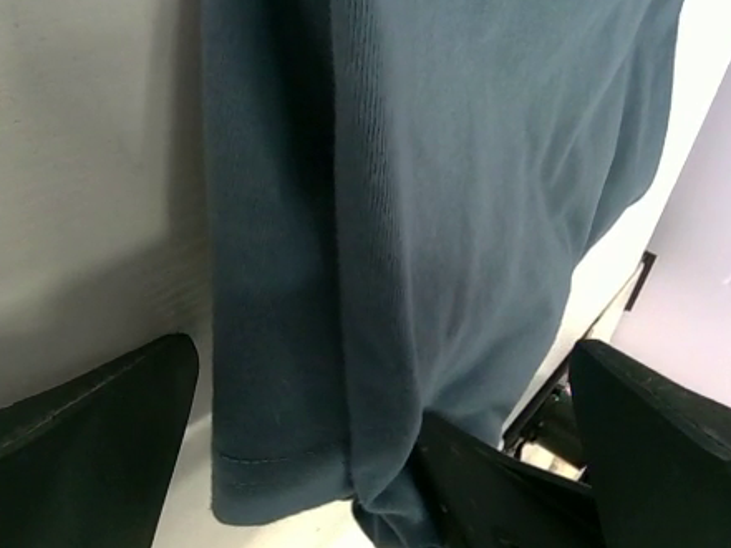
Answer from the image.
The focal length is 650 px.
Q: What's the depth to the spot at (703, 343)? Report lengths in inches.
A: 33.2 in
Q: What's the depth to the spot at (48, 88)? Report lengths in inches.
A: 3.8 in
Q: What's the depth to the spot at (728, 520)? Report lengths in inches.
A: 2.9 in
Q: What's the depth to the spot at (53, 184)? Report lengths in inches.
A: 4.1 in
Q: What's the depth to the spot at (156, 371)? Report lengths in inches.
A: 5.1 in
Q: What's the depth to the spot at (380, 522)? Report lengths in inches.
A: 6.4 in
